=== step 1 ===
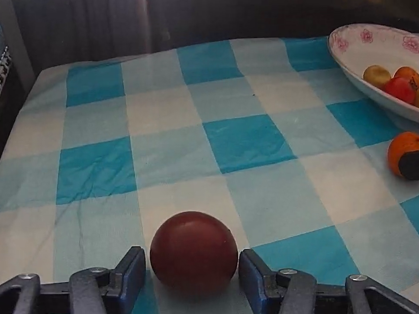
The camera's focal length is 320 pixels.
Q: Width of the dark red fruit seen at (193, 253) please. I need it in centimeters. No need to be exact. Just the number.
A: 4
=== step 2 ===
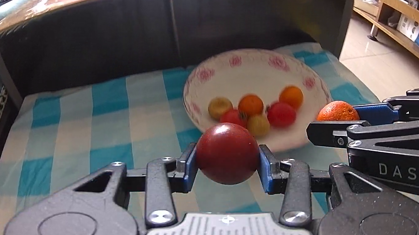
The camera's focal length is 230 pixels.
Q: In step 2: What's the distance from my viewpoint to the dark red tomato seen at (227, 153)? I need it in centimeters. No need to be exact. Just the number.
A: 12
